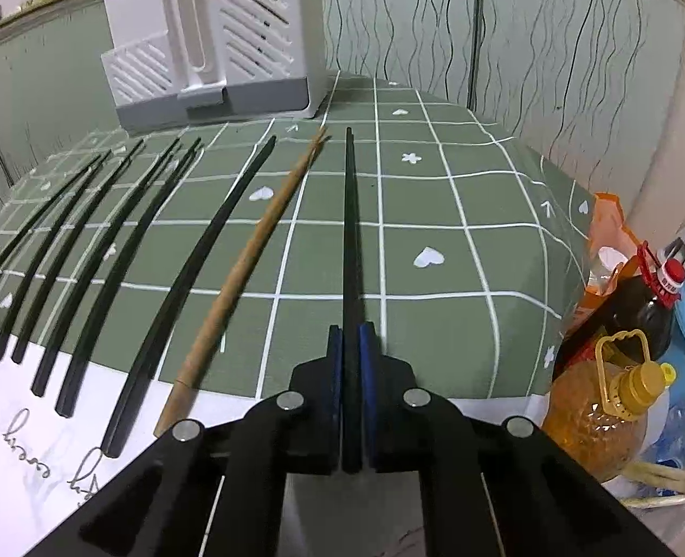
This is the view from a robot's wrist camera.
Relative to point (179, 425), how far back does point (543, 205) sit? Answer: roughly 12.0 cm
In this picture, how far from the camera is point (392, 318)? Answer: roughly 14.0 cm
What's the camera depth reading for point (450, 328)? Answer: roughly 13.4 cm
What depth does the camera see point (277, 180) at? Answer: roughly 21.2 cm
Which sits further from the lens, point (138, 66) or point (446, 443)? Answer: point (138, 66)
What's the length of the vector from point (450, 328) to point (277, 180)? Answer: roughly 14.6 cm
